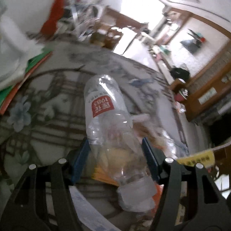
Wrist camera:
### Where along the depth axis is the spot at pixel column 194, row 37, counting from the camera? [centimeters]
184.6 cm

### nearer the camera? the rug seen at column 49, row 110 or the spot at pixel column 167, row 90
the rug seen at column 49, row 110

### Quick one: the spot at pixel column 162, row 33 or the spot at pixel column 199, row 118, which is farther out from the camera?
the spot at pixel column 162, row 33

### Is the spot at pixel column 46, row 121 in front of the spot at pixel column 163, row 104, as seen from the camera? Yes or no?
yes

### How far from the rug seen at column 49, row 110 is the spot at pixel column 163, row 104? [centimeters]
43.8 cm

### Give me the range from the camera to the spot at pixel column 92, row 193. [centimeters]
18.2 cm

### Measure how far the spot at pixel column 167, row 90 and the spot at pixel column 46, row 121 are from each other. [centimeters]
58.8 cm

